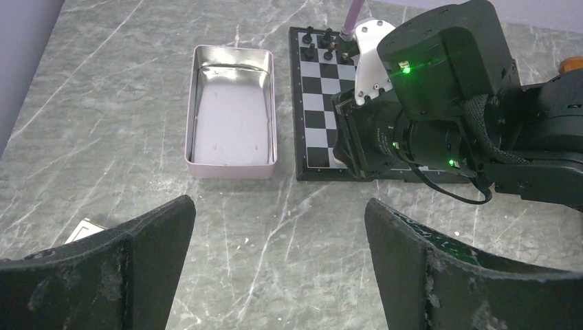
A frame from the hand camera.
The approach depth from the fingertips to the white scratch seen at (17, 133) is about 193 mm.
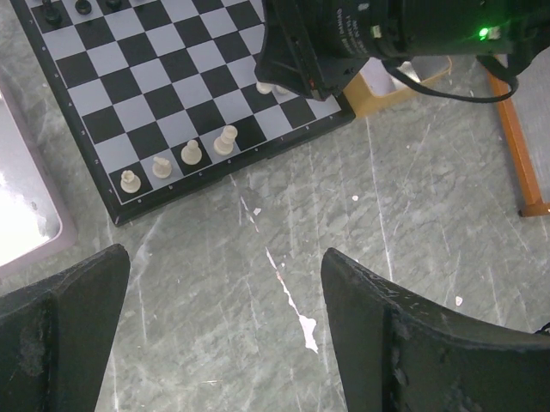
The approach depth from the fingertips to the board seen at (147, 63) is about 273 mm.
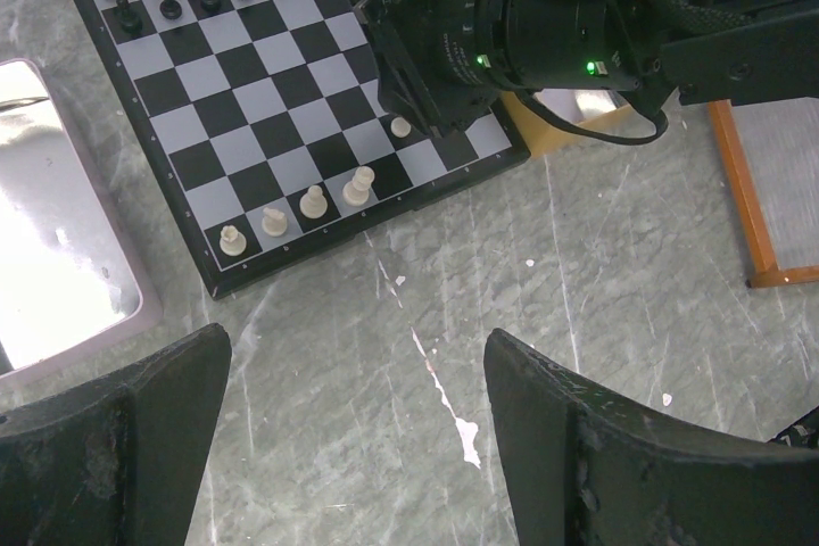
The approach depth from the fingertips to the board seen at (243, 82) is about 274 mm.
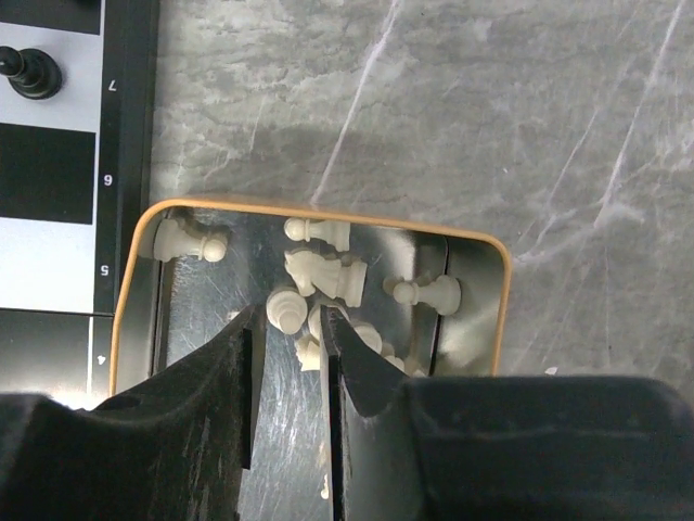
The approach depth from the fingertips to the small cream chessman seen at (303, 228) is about 42 mm.
